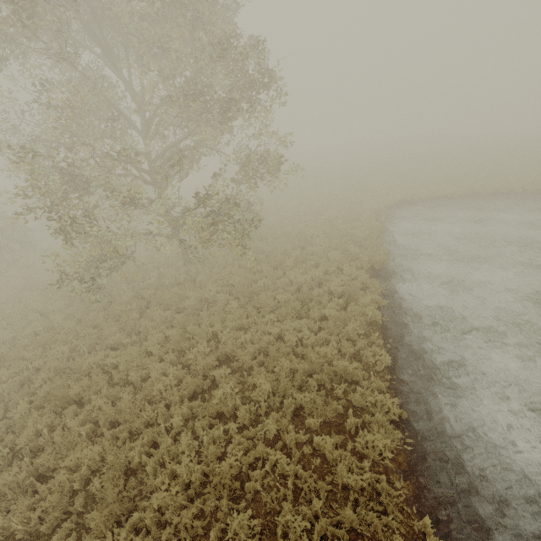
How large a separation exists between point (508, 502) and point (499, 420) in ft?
5.49

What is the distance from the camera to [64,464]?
19.9 ft

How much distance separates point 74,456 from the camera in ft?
19.7

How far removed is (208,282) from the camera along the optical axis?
41.5ft

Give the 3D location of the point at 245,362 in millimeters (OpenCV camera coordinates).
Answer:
(-766, 2818, 8312)

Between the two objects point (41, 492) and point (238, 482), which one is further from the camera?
point (41, 492)

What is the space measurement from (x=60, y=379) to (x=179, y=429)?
4.52 metres

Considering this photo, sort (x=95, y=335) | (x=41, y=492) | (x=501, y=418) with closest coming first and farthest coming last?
(x=41, y=492) → (x=501, y=418) → (x=95, y=335)

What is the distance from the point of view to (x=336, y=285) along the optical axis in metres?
10.7

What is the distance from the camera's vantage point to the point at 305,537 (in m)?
4.23

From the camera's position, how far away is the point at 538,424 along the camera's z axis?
5836 mm

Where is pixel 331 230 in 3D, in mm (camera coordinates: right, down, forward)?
(3434, -2250, 15156)

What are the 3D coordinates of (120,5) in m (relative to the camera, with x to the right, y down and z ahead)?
(-4.94, -8.73, 8.91)

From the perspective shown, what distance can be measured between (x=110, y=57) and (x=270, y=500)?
14677 millimetres

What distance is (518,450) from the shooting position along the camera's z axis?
5434mm

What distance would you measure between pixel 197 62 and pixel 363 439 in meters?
11.4

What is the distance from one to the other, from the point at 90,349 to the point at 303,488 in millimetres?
8857

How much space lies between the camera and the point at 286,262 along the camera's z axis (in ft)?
41.9

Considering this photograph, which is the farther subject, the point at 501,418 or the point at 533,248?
the point at 533,248

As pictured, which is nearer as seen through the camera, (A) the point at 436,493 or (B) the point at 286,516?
(B) the point at 286,516

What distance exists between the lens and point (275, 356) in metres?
7.92

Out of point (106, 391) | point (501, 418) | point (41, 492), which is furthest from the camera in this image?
point (106, 391)
